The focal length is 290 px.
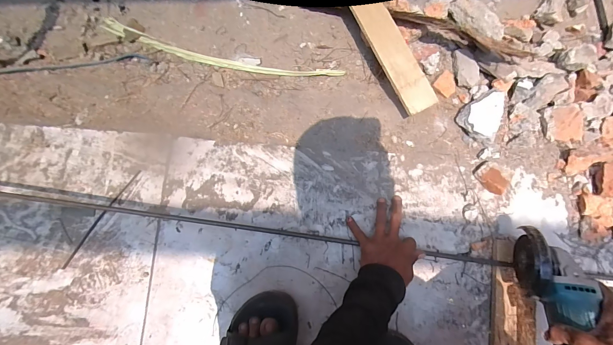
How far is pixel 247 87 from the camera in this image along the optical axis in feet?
2.017

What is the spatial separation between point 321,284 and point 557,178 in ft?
1.577

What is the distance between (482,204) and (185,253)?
55.2cm

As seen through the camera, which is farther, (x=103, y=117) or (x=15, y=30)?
(x=15, y=30)

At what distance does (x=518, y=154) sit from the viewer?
54.6 cm

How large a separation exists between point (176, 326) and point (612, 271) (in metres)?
0.778

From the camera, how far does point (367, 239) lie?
490 millimetres

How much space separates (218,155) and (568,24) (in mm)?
817

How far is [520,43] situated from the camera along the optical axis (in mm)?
619

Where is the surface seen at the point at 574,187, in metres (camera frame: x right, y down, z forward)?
(0.496, 0.027, 0.531)

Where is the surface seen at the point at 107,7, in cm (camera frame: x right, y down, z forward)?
(-45.9, -37.9, 67.0)

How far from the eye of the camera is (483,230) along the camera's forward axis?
1.722ft

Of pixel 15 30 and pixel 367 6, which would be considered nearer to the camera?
pixel 367 6

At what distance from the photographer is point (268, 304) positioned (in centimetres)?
48.5

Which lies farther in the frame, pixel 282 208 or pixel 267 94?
pixel 267 94

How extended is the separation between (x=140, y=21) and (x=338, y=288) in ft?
2.326

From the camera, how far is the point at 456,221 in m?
0.530

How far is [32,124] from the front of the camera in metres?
0.558

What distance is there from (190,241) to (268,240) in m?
0.139

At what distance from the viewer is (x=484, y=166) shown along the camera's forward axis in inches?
20.74

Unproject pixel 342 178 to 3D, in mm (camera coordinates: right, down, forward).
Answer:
(67, 11, 541)
